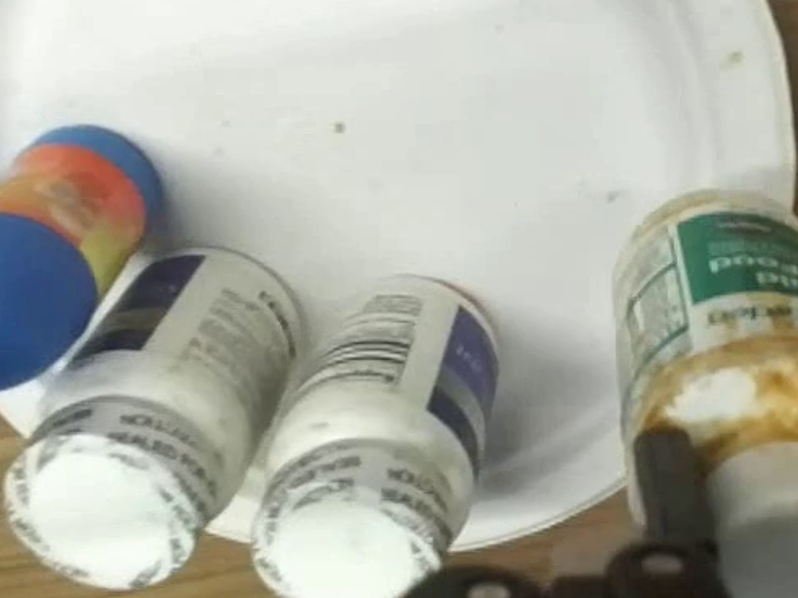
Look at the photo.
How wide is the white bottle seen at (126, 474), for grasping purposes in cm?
approximately 4.3 centimeters
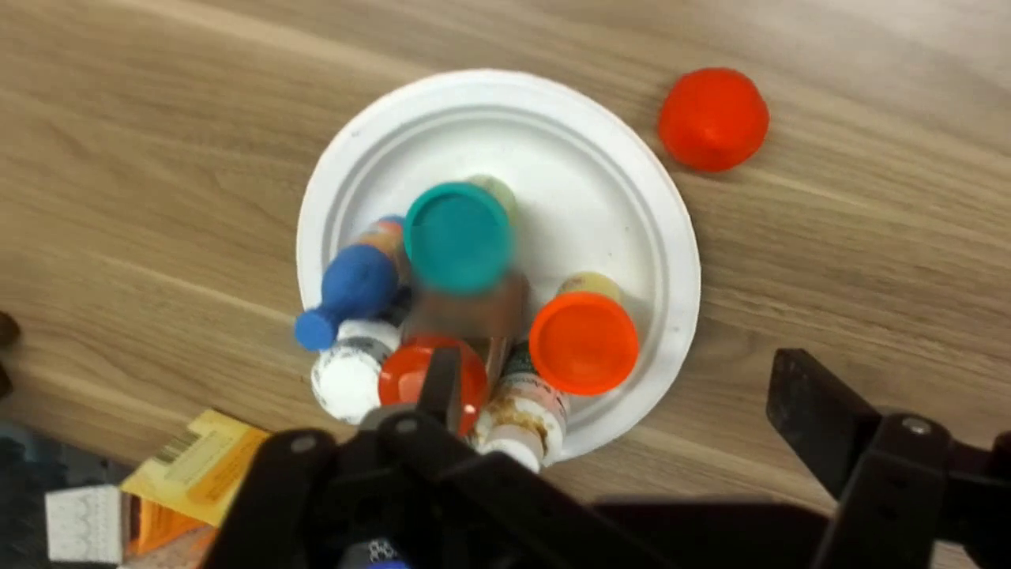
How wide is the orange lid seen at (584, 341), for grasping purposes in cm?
approximately 5.0 centimeters
